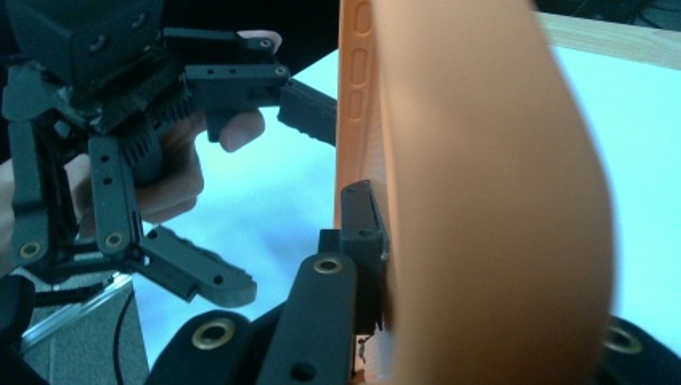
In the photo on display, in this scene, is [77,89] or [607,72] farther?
[607,72]

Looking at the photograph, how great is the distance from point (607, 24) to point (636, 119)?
20.1cm

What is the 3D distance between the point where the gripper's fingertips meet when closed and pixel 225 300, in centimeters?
5.6

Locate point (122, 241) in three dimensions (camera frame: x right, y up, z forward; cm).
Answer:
(-7.2, -1.7, 11.6)

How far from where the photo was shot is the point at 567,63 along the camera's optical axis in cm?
35.8

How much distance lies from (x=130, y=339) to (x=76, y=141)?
128.3 centimetres

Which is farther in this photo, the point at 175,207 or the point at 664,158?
the point at 664,158

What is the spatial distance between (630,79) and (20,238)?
1.439 ft

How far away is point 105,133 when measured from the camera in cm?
13.3

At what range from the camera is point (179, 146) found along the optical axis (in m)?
0.180

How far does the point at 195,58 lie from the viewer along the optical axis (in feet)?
0.549

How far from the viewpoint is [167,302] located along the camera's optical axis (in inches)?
11.89

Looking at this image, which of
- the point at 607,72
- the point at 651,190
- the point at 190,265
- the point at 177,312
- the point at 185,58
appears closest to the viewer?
the point at 190,265

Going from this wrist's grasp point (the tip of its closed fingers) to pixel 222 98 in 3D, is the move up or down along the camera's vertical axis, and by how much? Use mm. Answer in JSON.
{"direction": "up", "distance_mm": 50}

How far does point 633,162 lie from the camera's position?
0.850 feet

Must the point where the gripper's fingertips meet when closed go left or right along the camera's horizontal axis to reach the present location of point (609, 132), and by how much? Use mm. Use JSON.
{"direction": "right", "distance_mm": 213}

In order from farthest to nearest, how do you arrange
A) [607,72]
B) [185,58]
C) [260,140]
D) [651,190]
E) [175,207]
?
[260,140] → [607,72] → [651,190] → [175,207] → [185,58]

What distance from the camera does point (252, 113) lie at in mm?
173

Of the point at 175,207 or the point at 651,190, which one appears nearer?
the point at 175,207

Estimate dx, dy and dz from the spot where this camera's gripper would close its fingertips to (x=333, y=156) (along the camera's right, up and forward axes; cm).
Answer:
(-1.6, 4.4, 25.5)

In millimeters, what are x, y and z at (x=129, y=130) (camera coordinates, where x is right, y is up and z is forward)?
(-85, 25, 140)

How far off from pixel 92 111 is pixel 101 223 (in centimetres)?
4.4

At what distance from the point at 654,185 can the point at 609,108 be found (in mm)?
90

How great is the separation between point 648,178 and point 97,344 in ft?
4.907

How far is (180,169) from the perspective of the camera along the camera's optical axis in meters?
0.179

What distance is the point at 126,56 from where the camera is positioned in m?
0.142

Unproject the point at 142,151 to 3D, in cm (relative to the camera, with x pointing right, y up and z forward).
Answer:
(-8.3, 1.7, 14.7)
